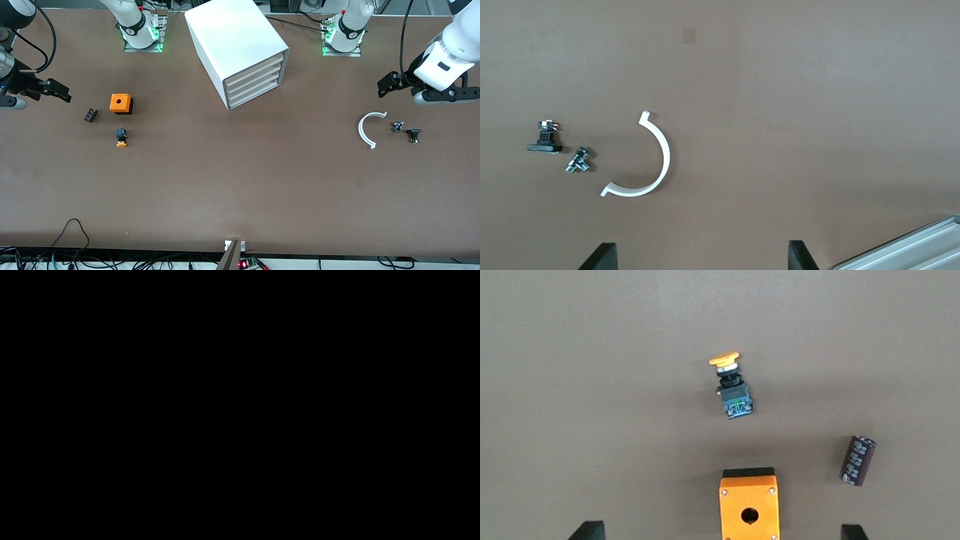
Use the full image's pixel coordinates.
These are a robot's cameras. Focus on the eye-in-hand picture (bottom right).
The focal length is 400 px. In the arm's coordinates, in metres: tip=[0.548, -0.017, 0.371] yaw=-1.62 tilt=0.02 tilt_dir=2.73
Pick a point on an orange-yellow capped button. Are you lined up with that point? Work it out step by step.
Orange-yellow capped button: at (731, 387)
Spot straight below the gripper: (743, 398)
Offset right in the picture ≈ -0.016 m
Offset up in the picture ≈ 0.013 m
Picture right, in the arm's axes = (cos(yaw), sin(yaw)) = (cos(-1.62), sin(-1.62)) = (-0.049, -0.999)
Picture up, in the arm's axes = (-sin(yaw), cos(yaw)) = (0.999, -0.049)
Move = offset right * picture right + offset up * picture up = -0.016 * (-0.049, -0.999) + 0.013 * (0.999, -0.049) = (0.014, 0.015) m
Goal = tip + move = (0.548, -0.017) + (0.014, 0.015) = (0.562, -0.002) m
Length of the move = sqrt(0.014^2 + 0.015^2) = 0.021 m
Lined up (within 0.02 m)? 0.021 >= 0.02, so no
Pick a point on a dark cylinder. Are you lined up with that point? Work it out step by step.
Dark cylinder: at (859, 460)
Spot straight below the gripper: (743, 398)
Offset right in the picture ≈ 0.149 m
Offset up in the picture ≈ -0.085 m
Picture right, in the arm's axes = (cos(yaw), sin(yaw)) = (cos(-1.62), sin(-1.62)) = (-0.049, -0.999)
Picture up, in the arm's axes = (-sin(yaw), cos(yaw)) = (0.999, -0.049)
Move = offset right * picture right + offset up * picture up = 0.149 * (-0.049, -0.999) + (-0.085) * (0.999, -0.049) = (-0.092, -0.145) m
Goal = tip + move = (0.548, -0.017) + (-0.092, -0.145) = (0.456, -0.162) m
Length of the move = sqrt((-0.092)^2 + (-0.145)^2) = 0.172 m
Lined up (within 0.02 m)? 0.172 >= 0.02, so no
